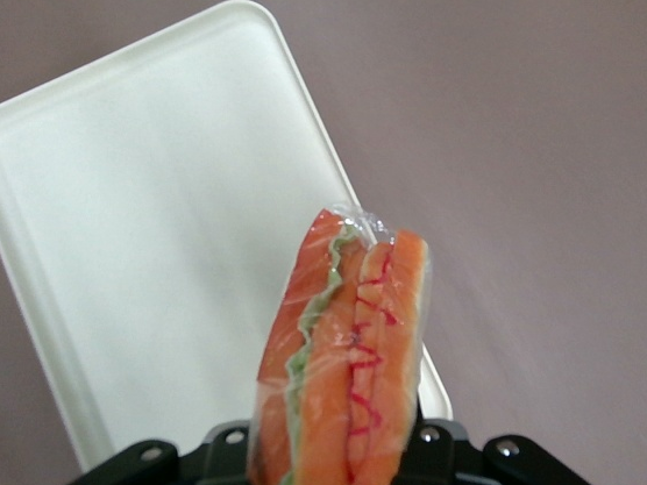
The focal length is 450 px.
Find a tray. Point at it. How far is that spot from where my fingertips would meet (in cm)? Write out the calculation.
Where the fingertips would meet: pixel (347, 395), depth ~ 15.5 cm
Tray: pixel (166, 173), depth ~ 35.0 cm
Ahead = object depth - fingertip depth = 35.0 - 15.5 = 19.5 cm
Right of the fingertips ~ -15.3 cm
Down from the fingertips ~ -10.6 cm
Straight-line distance = sqrt(ahead**2 + right**2 + down**2) = sqrt(19.5**2 + (-15.3)**2 + (-10.6)**2) = 27.0 cm
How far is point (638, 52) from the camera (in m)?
0.350
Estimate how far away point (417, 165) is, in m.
0.347
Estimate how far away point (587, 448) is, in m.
0.329
